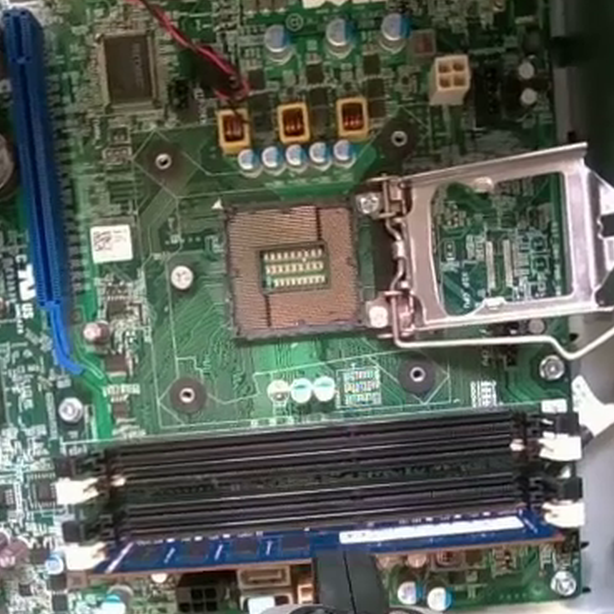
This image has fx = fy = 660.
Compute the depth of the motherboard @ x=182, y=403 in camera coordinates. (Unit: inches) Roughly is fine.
8 in
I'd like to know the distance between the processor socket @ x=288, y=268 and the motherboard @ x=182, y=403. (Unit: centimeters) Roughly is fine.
6 cm
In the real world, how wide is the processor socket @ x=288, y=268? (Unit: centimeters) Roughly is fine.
4 cm
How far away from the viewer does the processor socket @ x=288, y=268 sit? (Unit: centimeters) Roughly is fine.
21 cm
